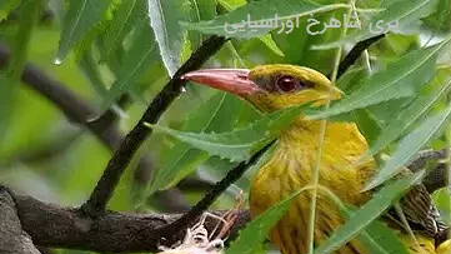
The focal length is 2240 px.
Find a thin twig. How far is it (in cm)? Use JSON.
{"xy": [144, 129], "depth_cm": 79.8}
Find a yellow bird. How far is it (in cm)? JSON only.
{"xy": [327, 177], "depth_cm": 84.4}
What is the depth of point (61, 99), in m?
1.044
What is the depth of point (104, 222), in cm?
82.9
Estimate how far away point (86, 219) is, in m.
0.831
